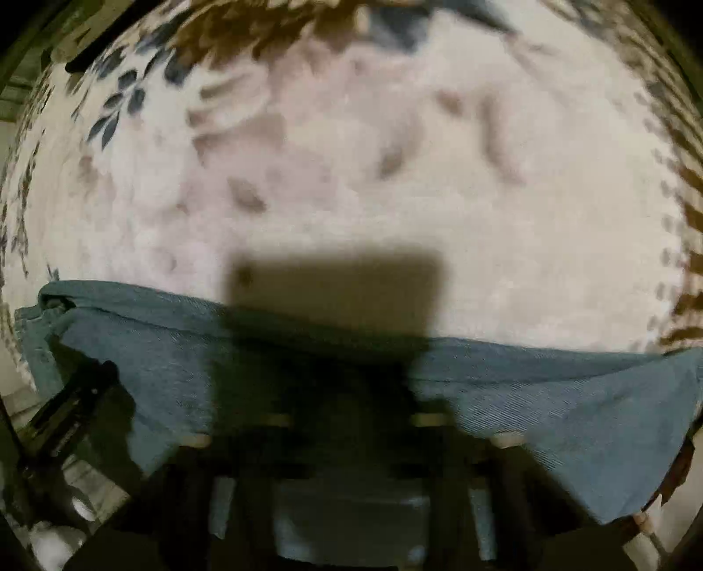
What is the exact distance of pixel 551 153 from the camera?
0.298 ft

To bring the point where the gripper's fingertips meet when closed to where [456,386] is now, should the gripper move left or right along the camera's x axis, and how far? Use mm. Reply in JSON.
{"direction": "right", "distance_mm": 56}

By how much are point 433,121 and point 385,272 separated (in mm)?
74

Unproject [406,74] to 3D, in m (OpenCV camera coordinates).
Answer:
(0.026, -0.105, 0.092)

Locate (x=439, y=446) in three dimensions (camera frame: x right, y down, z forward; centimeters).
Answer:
(2.9, 4.7, 7.4)

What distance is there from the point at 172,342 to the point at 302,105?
0.484ft

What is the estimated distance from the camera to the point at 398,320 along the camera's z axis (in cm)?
12.8

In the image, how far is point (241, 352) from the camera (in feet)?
0.438

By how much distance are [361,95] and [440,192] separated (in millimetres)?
57

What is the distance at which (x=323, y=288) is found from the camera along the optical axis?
127mm

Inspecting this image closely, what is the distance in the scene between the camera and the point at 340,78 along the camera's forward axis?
9.5cm

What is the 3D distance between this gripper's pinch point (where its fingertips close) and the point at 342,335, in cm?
2.0

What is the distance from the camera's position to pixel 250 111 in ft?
0.333

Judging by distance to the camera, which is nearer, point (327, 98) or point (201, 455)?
point (201, 455)

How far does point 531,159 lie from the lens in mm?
93

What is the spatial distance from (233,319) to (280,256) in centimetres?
4.4

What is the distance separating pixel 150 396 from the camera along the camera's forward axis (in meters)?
0.149

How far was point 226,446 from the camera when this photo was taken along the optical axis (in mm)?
76

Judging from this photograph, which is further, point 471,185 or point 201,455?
point 471,185

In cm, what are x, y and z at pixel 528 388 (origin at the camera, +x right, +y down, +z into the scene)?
(10.7, 5.3, 13.1)

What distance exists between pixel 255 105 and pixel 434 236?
107 mm

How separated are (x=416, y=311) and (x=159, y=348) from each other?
0.504ft

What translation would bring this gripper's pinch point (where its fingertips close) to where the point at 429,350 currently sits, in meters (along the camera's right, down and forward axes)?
(0.038, -0.011, 0.001)
